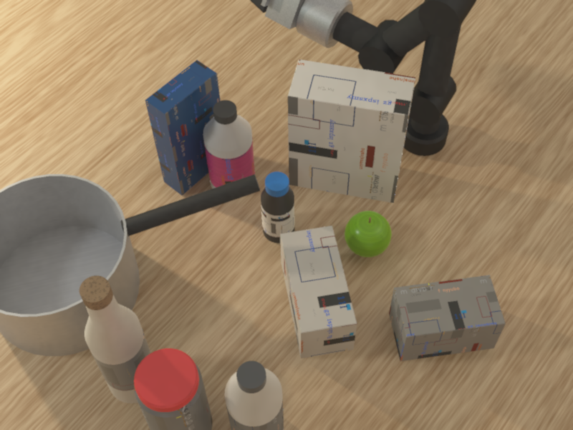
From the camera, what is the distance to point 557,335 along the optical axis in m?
1.022

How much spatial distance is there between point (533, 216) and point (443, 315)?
25.2 cm

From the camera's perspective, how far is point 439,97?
1.095 m

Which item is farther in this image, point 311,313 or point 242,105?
point 242,105

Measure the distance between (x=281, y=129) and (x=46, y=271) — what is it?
1.295 feet

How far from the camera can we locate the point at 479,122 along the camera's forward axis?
121.5 cm

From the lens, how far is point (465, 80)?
1.263 metres

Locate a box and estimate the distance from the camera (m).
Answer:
[183,124], 1.047 m

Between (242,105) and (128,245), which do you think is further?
(242,105)

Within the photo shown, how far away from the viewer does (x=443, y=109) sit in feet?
3.621

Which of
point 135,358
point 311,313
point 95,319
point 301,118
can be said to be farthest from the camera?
point 301,118

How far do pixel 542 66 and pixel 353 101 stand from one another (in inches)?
17.21

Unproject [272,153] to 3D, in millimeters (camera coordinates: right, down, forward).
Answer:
(-20, -89, 1188)

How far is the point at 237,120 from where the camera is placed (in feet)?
3.442

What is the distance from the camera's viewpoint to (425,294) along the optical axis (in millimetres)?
977

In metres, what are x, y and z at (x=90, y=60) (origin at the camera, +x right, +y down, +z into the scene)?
(-0.311, -0.245, 1.296)

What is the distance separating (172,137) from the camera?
3.430ft

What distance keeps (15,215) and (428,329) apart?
0.544m
